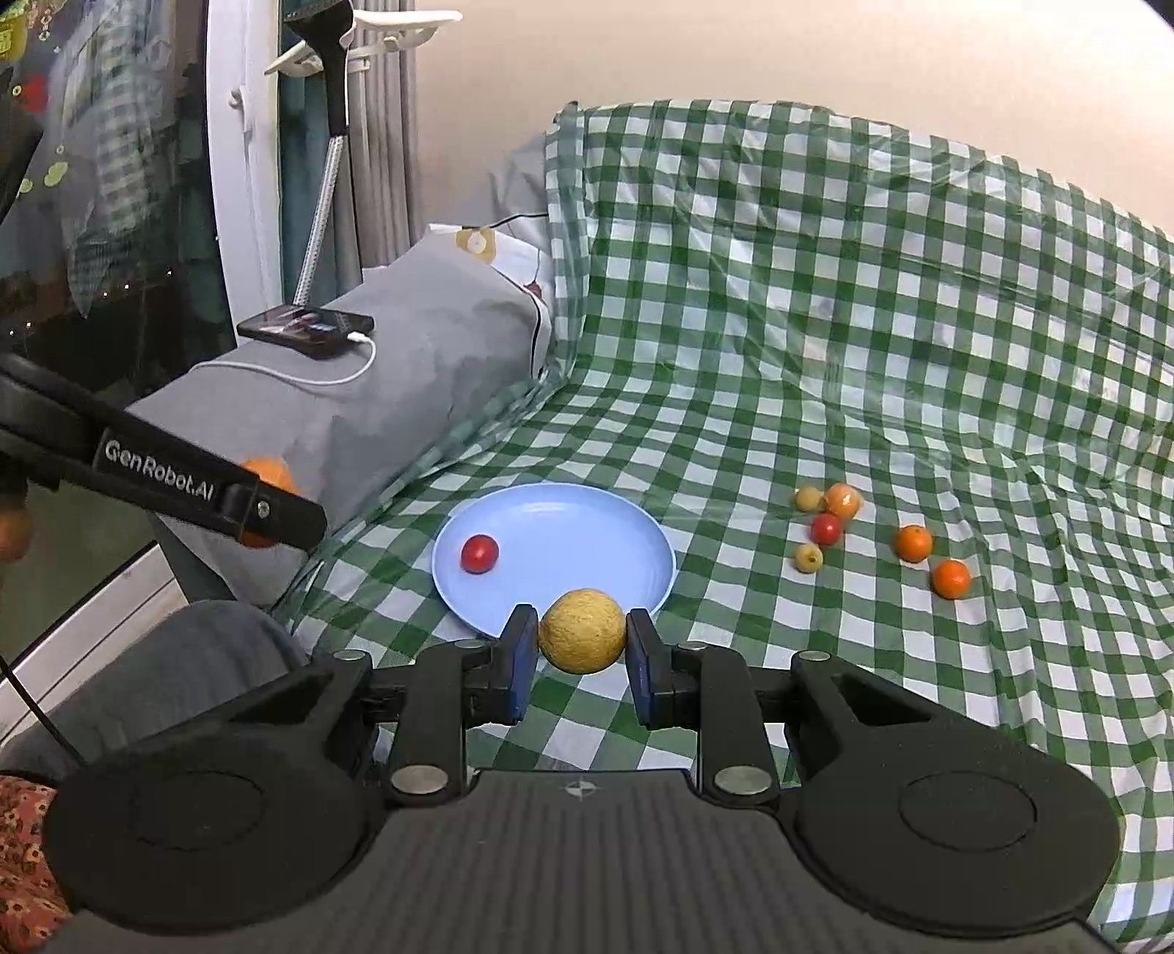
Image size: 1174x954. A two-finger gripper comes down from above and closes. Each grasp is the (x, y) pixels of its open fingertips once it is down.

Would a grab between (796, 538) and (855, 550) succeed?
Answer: No

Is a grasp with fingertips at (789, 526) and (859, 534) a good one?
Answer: Yes

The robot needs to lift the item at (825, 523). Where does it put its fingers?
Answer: [[814, 514], [839, 553]]

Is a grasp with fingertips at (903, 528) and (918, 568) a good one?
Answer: Yes

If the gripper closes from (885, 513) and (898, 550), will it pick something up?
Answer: No

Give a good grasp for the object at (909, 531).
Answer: [[886, 535], [937, 560]]

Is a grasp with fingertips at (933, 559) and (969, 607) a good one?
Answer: Yes

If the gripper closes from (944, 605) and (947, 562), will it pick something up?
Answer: Yes

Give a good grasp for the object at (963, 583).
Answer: [[924, 569], [972, 599]]

